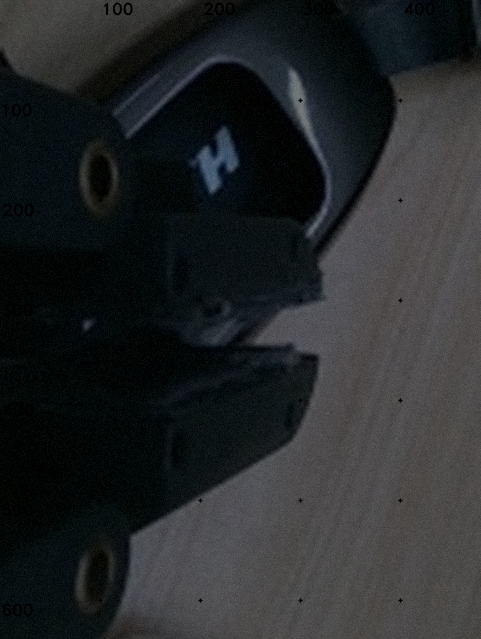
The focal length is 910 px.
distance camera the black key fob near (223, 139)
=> 126 millimeters.
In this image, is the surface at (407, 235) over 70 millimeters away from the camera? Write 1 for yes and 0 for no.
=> 1
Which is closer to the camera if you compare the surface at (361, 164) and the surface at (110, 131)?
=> The surface at (110, 131).
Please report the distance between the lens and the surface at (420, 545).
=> 162 millimeters.
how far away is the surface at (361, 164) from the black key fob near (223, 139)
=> 22 millimeters.
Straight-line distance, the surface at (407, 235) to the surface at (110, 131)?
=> 98 millimeters.
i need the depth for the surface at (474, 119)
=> 170 millimeters.
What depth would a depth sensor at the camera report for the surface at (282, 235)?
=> 96 millimeters.
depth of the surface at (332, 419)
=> 152 millimeters.
